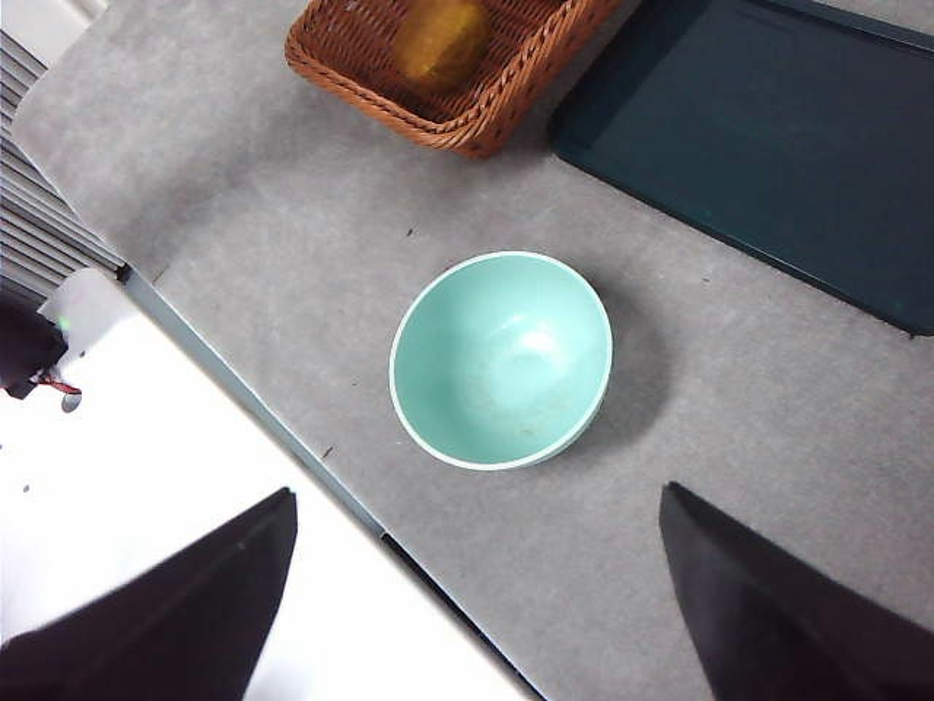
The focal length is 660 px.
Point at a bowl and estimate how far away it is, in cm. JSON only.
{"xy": [501, 358], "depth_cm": 39.2}
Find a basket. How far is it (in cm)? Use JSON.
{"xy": [339, 44], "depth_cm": 49.4}
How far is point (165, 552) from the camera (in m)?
0.420
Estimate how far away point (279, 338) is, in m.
0.456
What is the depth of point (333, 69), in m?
0.492
